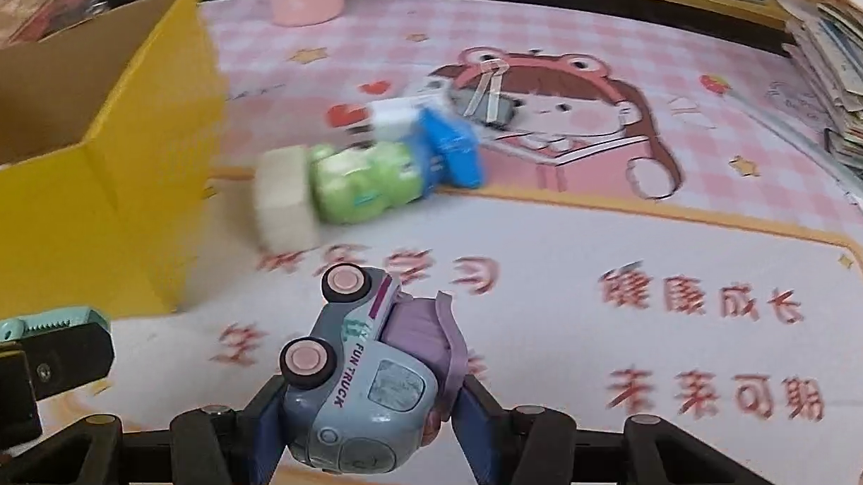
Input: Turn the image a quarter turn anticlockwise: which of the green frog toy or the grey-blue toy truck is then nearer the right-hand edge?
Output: The grey-blue toy truck
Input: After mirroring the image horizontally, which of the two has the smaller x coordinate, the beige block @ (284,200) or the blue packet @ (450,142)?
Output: The blue packet
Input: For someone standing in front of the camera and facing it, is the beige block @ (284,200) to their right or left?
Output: Right
